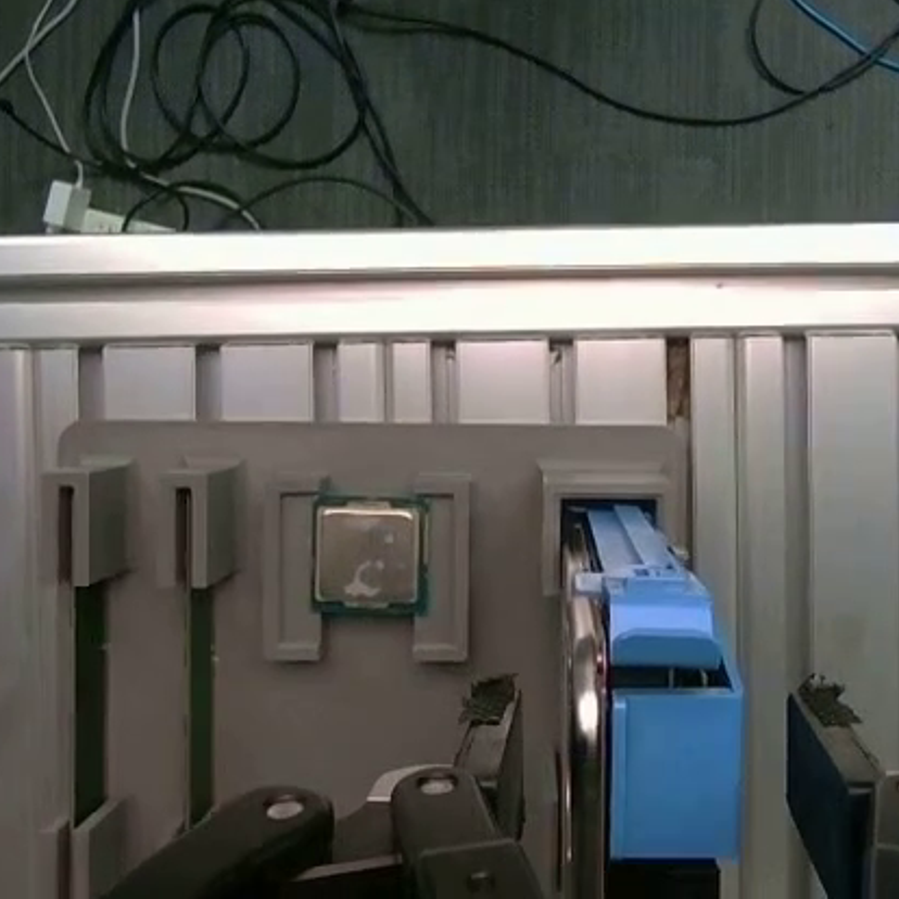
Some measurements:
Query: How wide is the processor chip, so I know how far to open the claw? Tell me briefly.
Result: Maybe 3.5 centimetres.
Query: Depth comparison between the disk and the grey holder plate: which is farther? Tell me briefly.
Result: The grey holder plate is more distant.
